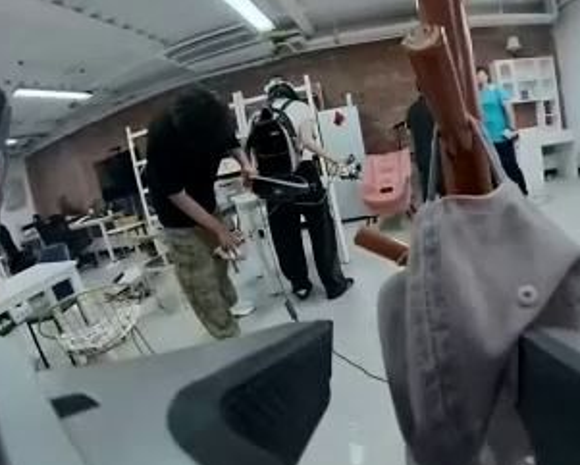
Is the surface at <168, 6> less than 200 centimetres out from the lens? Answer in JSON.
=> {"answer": false}
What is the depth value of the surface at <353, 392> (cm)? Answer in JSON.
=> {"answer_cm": 136.7}
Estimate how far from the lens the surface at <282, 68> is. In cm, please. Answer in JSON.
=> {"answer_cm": 427.0}
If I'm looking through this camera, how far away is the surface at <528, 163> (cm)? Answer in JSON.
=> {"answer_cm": 277.0}
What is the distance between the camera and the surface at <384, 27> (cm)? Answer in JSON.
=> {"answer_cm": 330.4}
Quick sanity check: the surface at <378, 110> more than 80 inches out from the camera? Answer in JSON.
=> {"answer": true}
